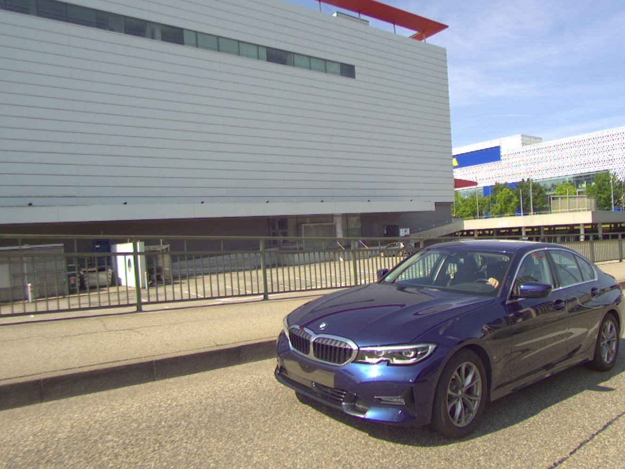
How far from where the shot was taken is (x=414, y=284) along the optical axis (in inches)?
182

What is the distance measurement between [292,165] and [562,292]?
46.6 metres

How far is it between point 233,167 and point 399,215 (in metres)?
24.2

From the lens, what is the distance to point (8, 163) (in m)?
35.3

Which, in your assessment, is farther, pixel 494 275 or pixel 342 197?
pixel 342 197

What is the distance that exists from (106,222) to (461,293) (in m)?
40.4

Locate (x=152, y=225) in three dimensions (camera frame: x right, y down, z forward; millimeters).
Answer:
(-14462, -762, 42105)

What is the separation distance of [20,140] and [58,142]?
8.47 feet

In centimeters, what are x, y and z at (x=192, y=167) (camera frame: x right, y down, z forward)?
(-1123, -607, 4383)

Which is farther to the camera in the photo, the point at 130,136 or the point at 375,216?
the point at 375,216

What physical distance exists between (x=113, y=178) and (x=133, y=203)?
100 inches

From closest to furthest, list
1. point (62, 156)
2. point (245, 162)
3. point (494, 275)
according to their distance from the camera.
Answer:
point (494, 275) < point (62, 156) < point (245, 162)

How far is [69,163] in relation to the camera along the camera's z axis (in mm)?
37767

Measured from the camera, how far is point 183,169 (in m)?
43.3

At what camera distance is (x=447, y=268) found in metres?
5.79

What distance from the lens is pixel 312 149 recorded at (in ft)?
171

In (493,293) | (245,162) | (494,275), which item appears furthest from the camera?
(245,162)

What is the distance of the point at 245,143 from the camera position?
47.1 meters

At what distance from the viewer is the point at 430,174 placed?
208ft

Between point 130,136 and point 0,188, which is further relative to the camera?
point 130,136

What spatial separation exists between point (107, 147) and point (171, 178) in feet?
19.2

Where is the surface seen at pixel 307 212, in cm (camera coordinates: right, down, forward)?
(-45, -209, 4522)

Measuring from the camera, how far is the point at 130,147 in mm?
40602
